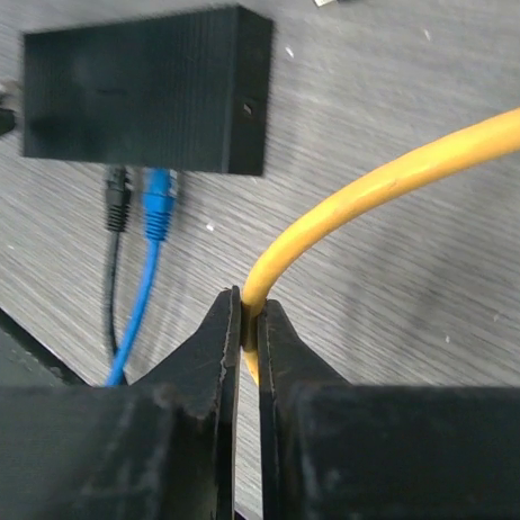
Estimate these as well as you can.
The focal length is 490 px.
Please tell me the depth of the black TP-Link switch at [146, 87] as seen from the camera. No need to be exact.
The depth is 21 cm.
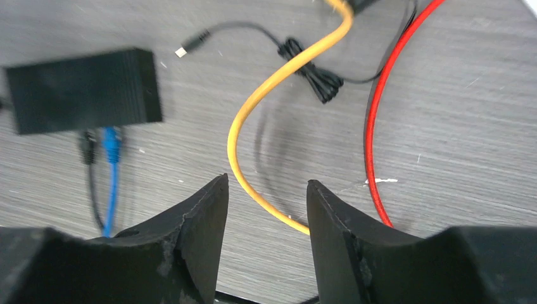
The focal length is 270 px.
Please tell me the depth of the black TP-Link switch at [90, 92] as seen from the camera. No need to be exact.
The depth is 24 cm.
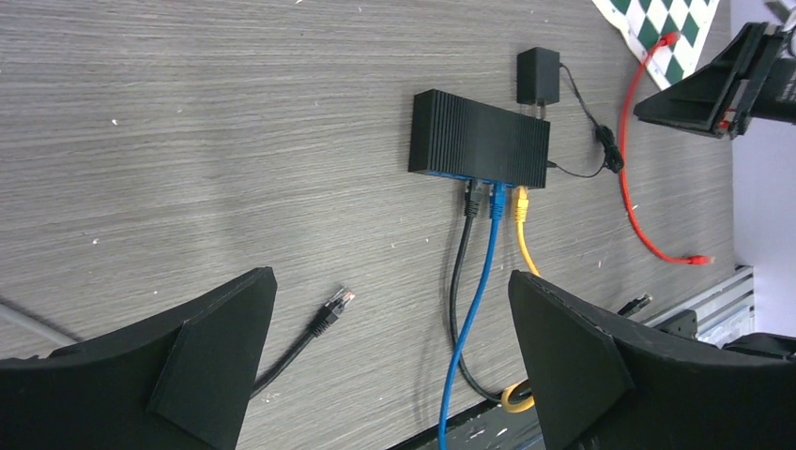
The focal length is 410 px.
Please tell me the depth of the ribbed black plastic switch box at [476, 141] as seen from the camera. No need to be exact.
The depth is 35 cm.
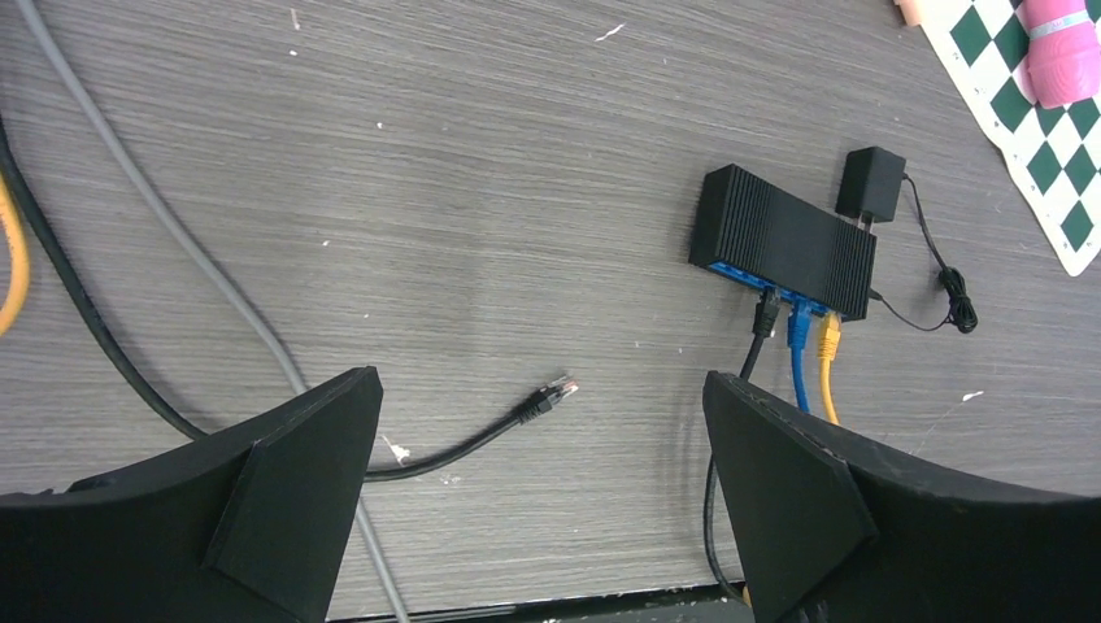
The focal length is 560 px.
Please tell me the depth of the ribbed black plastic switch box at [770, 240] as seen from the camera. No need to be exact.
The depth is 38 cm.
